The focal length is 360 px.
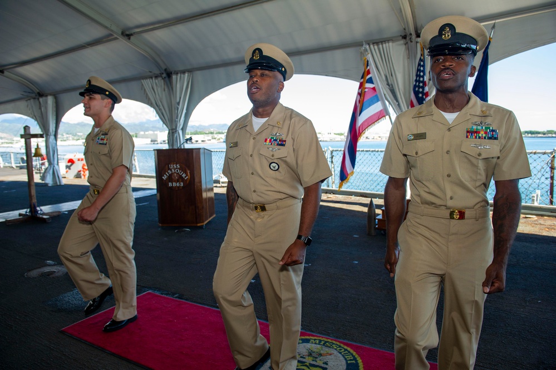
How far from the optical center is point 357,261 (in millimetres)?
4762

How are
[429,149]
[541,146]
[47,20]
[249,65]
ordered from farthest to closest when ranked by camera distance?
[541,146]
[47,20]
[249,65]
[429,149]

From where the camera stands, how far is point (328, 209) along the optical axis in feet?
27.8

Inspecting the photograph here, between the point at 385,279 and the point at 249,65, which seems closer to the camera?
the point at 249,65

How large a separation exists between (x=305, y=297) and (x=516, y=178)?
2.33 metres

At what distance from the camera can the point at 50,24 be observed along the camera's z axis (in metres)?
9.07

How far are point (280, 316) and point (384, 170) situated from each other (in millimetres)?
1098

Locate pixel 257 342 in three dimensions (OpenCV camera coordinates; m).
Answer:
(-0.13, 1.05, 2.42)

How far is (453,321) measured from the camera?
1.88 meters

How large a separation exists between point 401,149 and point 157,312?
8.51 ft

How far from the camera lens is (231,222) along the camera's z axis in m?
2.45

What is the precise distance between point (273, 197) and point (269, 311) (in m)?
0.73

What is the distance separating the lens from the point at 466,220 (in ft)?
6.13

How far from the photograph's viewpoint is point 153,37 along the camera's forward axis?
934 cm

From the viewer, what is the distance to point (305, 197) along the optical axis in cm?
226

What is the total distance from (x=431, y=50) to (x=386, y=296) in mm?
2483

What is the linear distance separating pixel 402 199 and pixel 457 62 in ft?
2.59

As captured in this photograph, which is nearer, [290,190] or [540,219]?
[290,190]

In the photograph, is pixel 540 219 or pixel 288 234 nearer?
pixel 288 234

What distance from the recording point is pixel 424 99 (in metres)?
6.33

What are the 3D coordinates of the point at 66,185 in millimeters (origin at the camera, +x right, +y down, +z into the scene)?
(-8200, 0, 14117)

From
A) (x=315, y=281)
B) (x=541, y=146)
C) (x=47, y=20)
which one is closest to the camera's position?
(x=315, y=281)

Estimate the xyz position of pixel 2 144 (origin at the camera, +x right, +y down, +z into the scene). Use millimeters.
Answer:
(-48662, -7176, 64312)
